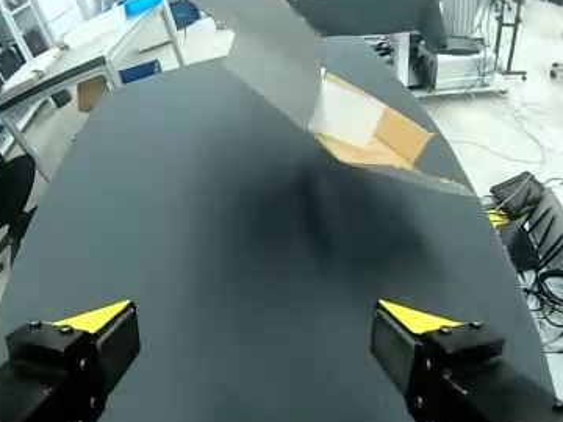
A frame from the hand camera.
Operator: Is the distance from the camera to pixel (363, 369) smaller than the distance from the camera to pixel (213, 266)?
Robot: yes
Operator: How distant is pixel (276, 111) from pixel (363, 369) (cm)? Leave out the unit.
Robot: 42.4
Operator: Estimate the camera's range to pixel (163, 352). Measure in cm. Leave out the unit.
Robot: 30.7
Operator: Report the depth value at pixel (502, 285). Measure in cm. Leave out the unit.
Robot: 28.9
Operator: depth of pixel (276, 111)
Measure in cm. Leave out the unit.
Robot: 54.3
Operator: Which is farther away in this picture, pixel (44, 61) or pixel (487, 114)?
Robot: pixel (487, 114)
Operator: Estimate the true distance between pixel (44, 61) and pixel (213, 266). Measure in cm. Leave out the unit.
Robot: 156.4
